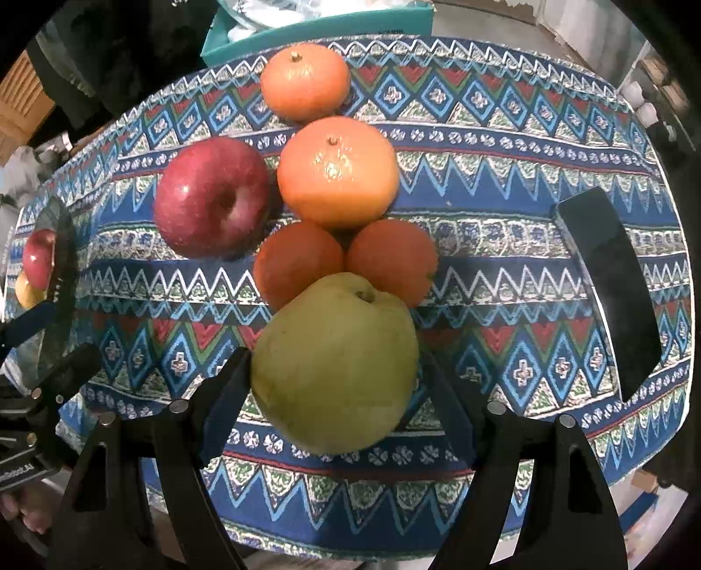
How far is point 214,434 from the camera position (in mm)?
66

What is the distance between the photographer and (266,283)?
0.415 ft

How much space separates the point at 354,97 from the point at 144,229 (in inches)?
7.73

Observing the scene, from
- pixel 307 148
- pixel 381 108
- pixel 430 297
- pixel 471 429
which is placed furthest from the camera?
pixel 381 108

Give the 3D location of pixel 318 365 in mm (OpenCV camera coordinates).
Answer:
(-6, 26, 83)

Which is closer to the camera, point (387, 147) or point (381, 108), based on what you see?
point (387, 147)

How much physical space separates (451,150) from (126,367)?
0.28m

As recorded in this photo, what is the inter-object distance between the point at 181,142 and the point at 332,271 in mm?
193

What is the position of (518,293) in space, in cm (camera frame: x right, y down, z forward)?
(11.0, 0.6, 14.0)

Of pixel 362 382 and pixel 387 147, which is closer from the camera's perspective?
pixel 362 382

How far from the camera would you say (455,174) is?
161 mm

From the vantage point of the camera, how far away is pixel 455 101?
0.541 feet

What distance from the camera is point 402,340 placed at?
3.60 inches

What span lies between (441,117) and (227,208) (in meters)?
0.17

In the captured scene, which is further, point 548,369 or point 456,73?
point 456,73

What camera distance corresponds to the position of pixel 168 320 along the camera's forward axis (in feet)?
0.52

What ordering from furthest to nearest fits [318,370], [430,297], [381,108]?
[381,108]
[430,297]
[318,370]

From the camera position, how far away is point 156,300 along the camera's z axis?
161 mm

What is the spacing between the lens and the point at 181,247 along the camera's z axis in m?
0.13

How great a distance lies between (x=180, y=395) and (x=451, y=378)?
0.539 feet

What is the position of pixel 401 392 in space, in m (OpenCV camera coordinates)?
(0.022, 0.039, 0.089)

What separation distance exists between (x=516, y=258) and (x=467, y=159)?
0.251 feet

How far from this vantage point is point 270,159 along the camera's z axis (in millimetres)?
179
